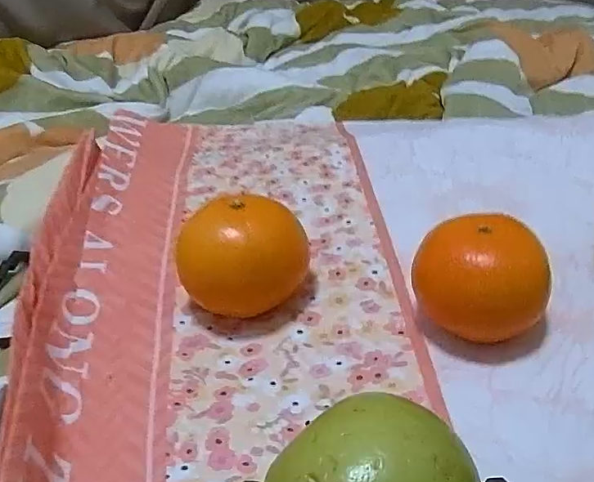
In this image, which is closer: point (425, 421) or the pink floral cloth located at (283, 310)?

point (425, 421)

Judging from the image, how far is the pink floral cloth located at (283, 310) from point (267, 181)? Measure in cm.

I'd say 11.2 centimetres.

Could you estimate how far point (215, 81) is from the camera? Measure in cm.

About 92.2 centimetres.

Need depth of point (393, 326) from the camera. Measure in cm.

Point (393, 326) sits about 25.9 centimetres away.

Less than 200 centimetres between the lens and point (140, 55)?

yes

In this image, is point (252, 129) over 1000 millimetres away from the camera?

no

